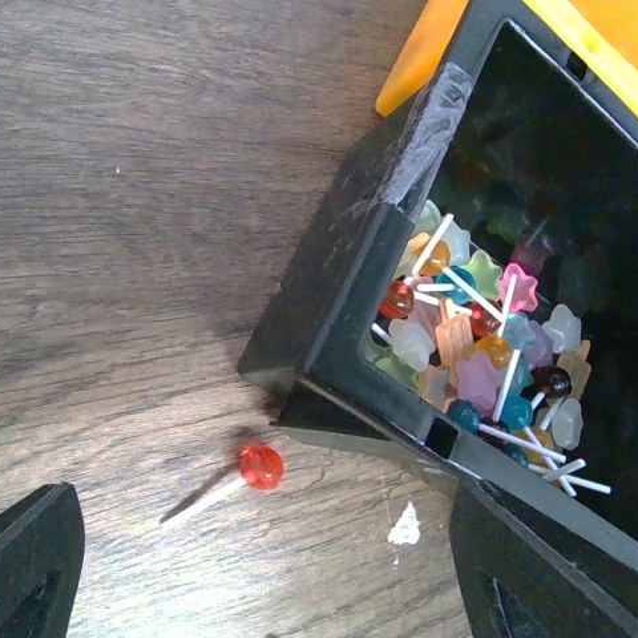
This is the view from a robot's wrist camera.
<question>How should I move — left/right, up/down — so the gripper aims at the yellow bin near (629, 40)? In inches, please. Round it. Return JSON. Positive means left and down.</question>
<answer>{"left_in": -7, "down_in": -4}</answer>
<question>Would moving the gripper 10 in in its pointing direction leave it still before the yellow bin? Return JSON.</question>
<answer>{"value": false}</answer>
